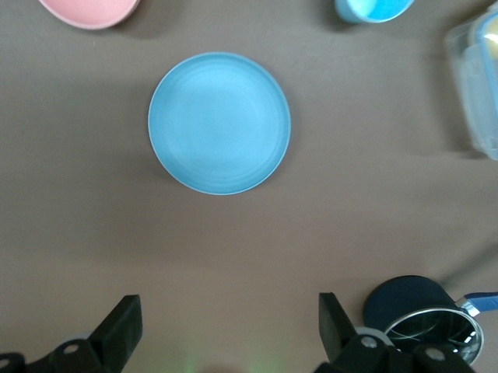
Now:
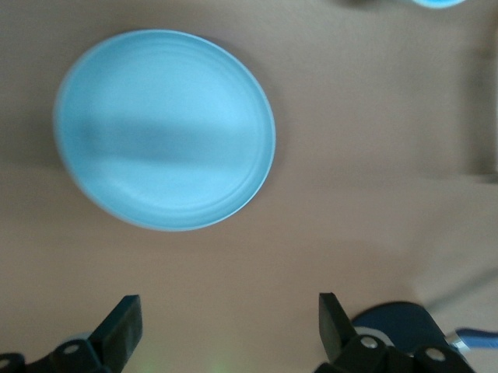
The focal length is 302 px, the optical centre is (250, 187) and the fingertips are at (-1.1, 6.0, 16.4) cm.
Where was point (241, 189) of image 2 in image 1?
[267, 163]
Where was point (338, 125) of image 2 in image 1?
[337, 114]
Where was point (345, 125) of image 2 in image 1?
[343, 114]
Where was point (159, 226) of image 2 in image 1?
[210, 192]
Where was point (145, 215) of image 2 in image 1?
[200, 184]
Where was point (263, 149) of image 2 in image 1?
[282, 132]
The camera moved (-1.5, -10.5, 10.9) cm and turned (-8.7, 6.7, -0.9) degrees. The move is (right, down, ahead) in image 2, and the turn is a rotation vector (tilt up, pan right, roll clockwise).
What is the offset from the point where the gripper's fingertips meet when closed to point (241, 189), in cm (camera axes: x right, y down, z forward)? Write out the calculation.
In image 1: (267, 163)
Lens distortion: small
With the camera's turn undone = (267, 163) rotated by (8.7, -6.7, 0.9) degrees = (232, 116)
Parallax in y = 116 - 189 = -73 px
Pixels from centre = 116 - 187 = -71 px
Depth = (focal length * move down - pixels from centre * move ahead) / parallax = (302 * (-10.5) - (-71) * 10.9) / (-73) = (-3171 - (-773.9)) / (-73) = -2397.1 / (-73) = 32.8 cm
Right of the camera = (x - centre x) * depth / focal length = (241 - 250) * 32.8 / 302 = -1.0 cm
Down from the camera = (y - centre y) * depth / focal length = (189 - 187) * 32.8 / 302 = 0.2 cm
From the fingertips = (right, down, depth) - fingertips = (-1.0, 0.2, 32.8) - (-1.1, 6.0, 16.4) = (0.1, -5.8, 16.4) cm
Would closing now pinch that exact spot? no
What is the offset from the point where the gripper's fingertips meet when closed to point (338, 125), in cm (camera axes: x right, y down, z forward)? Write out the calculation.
In image 1: (337, 114)
Lens distortion: small
With the camera's turn undone = (337, 114) rotated by (8.7, -6.7, 0.9) degrees = (305, 67)
Parallax in y = 67 - 125 = -58 px
Pixels from centre = 67 - 187 = -120 px
Depth = (focal length * move down - pixels from centre * move ahead) / parallax = (302 * (-10.5) - (-120) * 10.9) / (-58) = (-3171 - (-1308)) / (-58) = -1863 / (-58) = 32.1 cm
Right of the camera = (x - centre x) * depth / focal length = (338 - 250) * 32.1 / 302 = 9.4 cm
Down from the camera = (y - centre y) * depth / focal length = (125 - 187) * 32.1 / 302 = -6.6 cm
From the fingertips = (right, down, depth) - fingertips = (9.4, -6.6, 32.1) - (-1.1, 6.0, 16.4) = (10.5, -12.6, 15.7) cm
Would closing now pinch that exact spot? no
